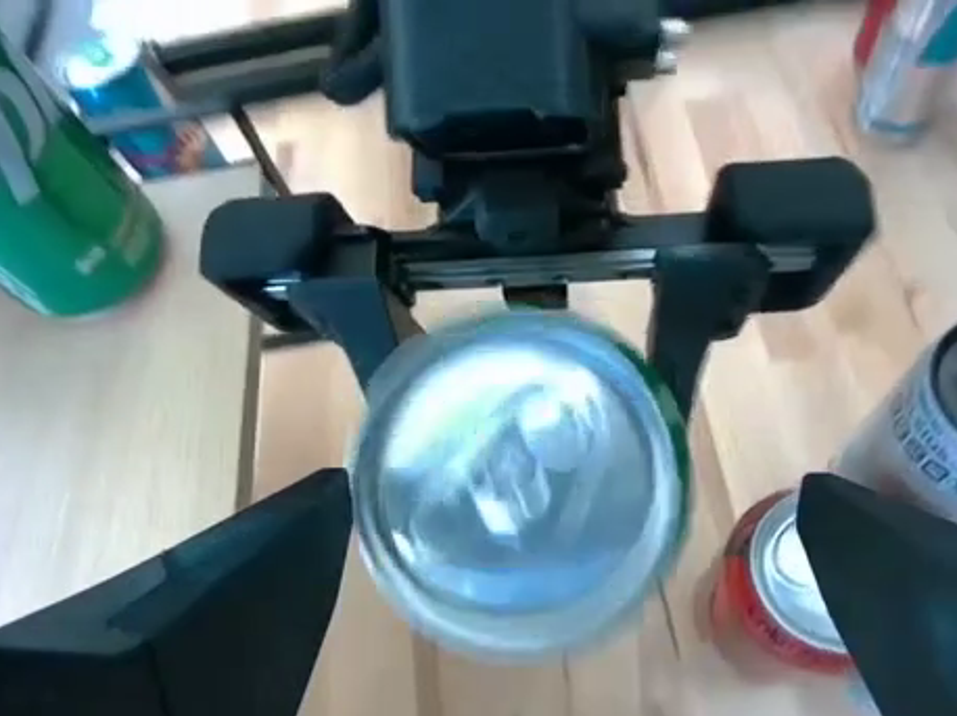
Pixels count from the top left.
[request] Suppose the red can located at [767, 606] moved straight down the image without any sideways drift. Would it end up in the left half of the frame?
[reply] no
[request] Suppose the image is mirrored top-to-bottom; is the blue can located at [88, 82] then positioned lower in it than the red can located at [767, 606]?
[reply] yes
[request] Which side should I shove the blue can located at [88, 82] from, right or left, so it slides out of the frame across the closer side edge?
[reply] right
[request] To have a horizontal scan of the image reach the blue can located at [88, 82] before the red can located at [767, 606], should it begin at the right or left edge?
[reply] left
